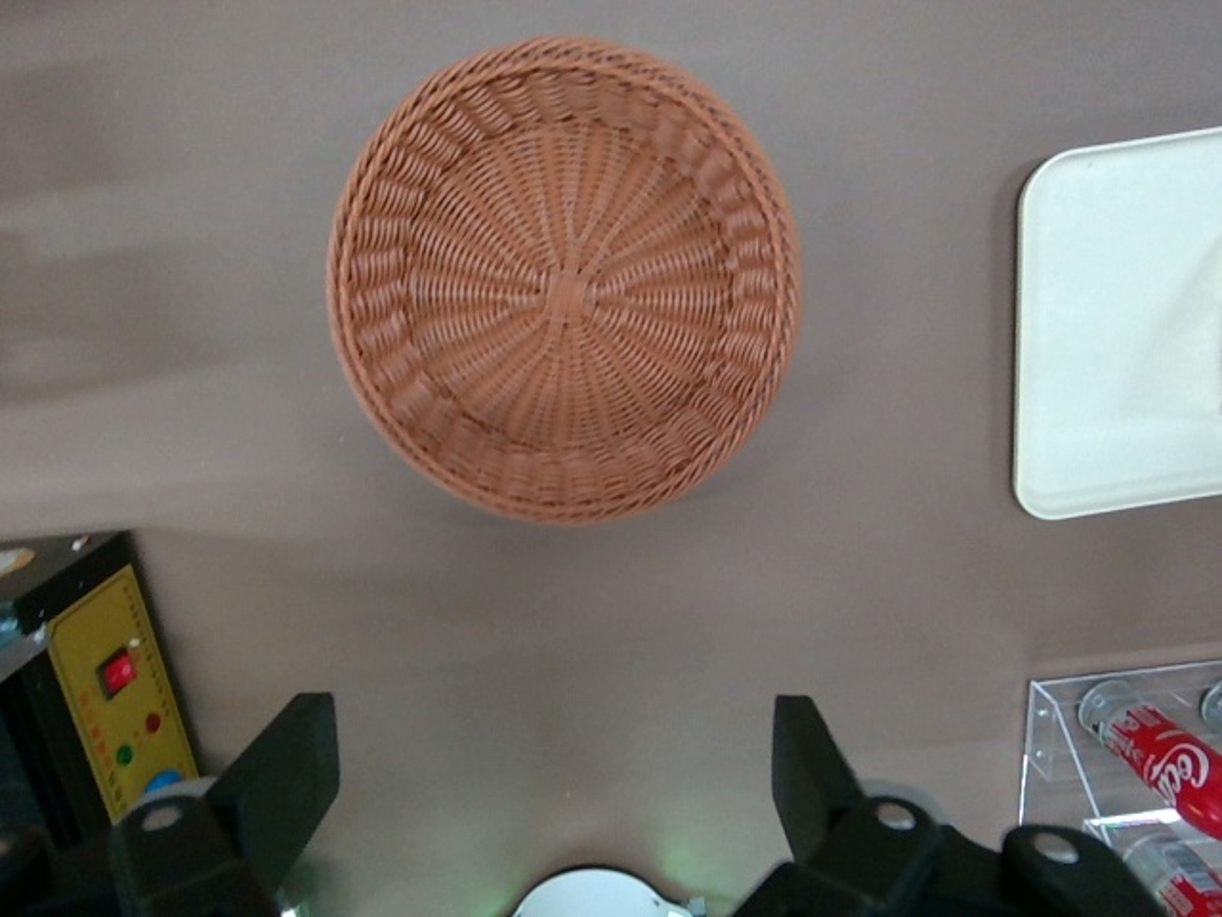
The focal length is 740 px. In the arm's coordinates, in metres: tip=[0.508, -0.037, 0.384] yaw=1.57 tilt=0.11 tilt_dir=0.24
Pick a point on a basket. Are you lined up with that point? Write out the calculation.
Basket: at (562, 276)
Going straight down, the gripper lands at: (580, 400)
Gap right in the picture ~ -0.010 m
Gap up in the picture ~ 0.085 m
Picture right, in the arm's axes = (cos(yaw), sin(yaw)) = (cos(1.57), sin(1.57)) = (0.001, 1.000)
Picture up, in the arm's axes = (-sin(yaw), cos(yaw)) = (-1.000, 0.001)
Move = gap right * picture right + gap up * picture up = -0.010 * (0.001, 1.000) + 0.085 * (-1.000, 0.001) = (-0.085, -0.010) m
New position = tip + move = (0.508, -0.037) + (-0.085, -0.010) = (0.423, -0.047) m
Distance to move = sqrt((-0.085)**2 + (-0.010)**2) = 0.086 m
Lined up (within 0.02 m)? 0.086 >= 0.02, so no
